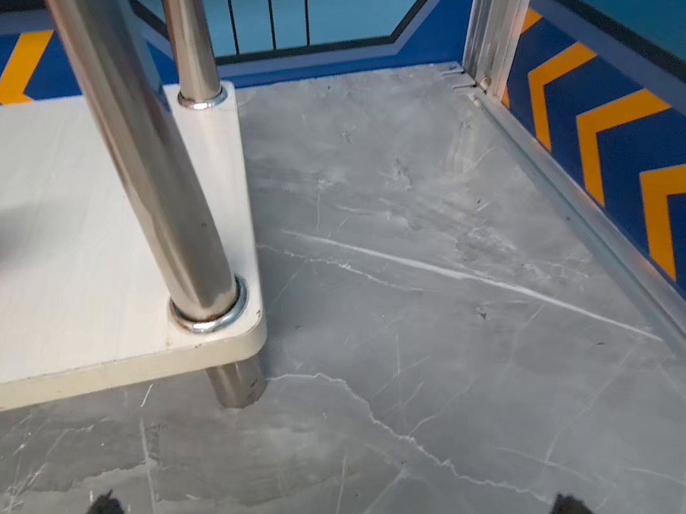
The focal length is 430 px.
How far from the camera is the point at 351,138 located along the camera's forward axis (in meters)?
0.367

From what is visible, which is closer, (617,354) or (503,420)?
(503,420)

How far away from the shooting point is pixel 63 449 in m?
0.196

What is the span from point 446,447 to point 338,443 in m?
0.051

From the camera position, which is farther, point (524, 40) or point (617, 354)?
point (524, 40)

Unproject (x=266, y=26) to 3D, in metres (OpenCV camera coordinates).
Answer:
(-0.076, -0.212, 0.431)

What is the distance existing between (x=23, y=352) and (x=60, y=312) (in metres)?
0.018

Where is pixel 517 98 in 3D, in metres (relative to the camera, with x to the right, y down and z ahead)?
(0.189, -0.161, 0.476)

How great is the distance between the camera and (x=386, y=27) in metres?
0.463

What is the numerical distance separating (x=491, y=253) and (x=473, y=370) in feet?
0.278

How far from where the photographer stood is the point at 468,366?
0.742 ft

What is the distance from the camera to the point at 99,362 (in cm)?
15.2

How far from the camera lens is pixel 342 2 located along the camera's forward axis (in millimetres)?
436

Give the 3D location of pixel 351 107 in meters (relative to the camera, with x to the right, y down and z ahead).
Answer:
(0.007, -0.128, 0.401)

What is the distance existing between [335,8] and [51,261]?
364mm

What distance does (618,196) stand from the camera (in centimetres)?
36.2

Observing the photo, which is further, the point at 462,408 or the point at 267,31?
the point at 267,31

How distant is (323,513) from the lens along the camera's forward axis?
0.179m

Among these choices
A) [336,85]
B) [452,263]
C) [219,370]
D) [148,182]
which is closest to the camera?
[148,182]

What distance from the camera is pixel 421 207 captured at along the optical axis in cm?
31.0

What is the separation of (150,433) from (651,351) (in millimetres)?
264

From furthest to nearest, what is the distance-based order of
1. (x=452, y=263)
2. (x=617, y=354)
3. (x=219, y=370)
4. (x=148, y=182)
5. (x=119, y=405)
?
(x=452, y=263) → (x=617, y=354) → (x=119, y=405) → (x=219, y=370) → (x=148, y=182)

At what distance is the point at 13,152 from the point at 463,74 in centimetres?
41.6
